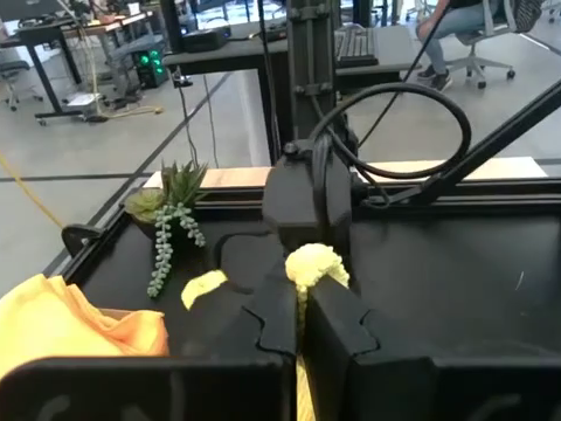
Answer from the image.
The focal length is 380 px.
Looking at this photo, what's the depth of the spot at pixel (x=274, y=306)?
About 75mm
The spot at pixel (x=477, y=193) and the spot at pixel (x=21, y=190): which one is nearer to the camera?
The spot at pixel (x=477, y=193)
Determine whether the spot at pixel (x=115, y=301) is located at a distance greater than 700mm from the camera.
No
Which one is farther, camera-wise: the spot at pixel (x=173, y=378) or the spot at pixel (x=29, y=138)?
The spot at pixel (x=29, y=138)
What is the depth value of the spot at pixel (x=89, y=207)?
About 2513mm
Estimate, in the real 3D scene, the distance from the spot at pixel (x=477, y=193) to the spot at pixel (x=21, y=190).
About 3240mm
